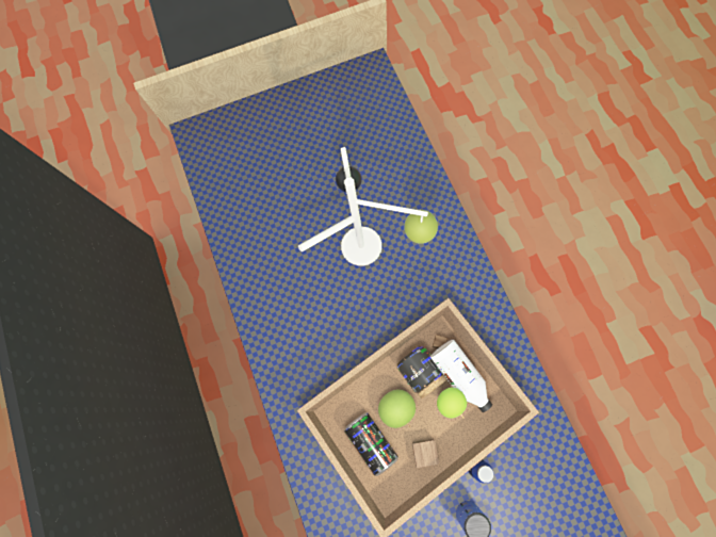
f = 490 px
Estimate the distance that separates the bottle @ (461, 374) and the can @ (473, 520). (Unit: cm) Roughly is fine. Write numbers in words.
twenty-eight centimetres
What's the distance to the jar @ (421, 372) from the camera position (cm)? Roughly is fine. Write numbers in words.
one hundred seven centimetres
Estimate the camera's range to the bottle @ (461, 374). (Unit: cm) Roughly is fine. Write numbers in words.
one hundred five centimetres
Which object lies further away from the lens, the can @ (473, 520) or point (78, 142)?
point (78, 142)
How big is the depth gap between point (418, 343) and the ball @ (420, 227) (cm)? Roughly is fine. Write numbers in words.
twenty-three centimetres
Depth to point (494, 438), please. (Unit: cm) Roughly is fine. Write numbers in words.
one hundred one centimetres
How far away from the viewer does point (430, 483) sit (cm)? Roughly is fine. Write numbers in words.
one hundred six centimetres
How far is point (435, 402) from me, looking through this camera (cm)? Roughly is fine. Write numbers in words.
one hundred thirteen centimetres
